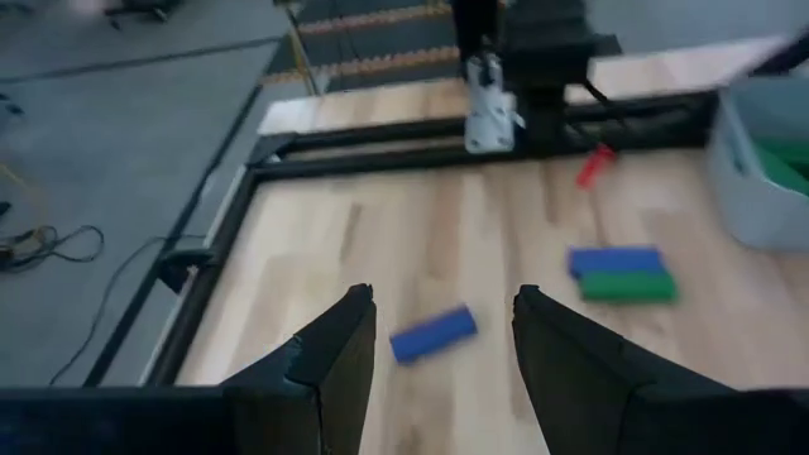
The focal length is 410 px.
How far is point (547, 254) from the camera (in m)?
0.395
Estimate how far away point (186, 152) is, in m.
2.241
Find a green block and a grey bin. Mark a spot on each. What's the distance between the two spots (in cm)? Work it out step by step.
Green block: at (638, 286), depth ≈ 34.1 cm
Grey bin: at (762, 101), depth ≈ 37.0 cm
Difference across the image ≈ 21.0 cm
Depth difference = 37.0 - 34.1 = 2.9 cm
Straight-line distance = √(difference across the image² + depth difference²) = √(21.0² + 2.9²) = 21.2 cm
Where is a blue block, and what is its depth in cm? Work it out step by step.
Location: (427, 336)
Opposite edges: (393, 352), (471, 318)
Span in the image = √((471 - 393)² + (352 - 318)²) = 85 px
Real span ≈ 7.5 cm
Depth = focal length × real span / span in the image = 410 × 7.5 / 85 = 36.2 cm
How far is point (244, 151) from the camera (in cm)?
210.9
